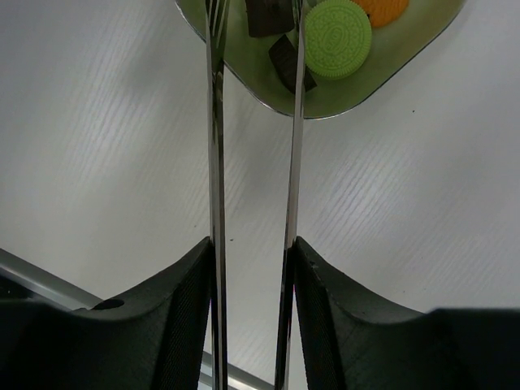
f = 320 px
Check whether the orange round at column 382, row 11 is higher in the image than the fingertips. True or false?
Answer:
True
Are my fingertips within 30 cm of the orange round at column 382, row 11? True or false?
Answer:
True
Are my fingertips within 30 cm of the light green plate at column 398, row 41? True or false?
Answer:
True
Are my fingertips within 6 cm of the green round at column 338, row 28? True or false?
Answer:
False
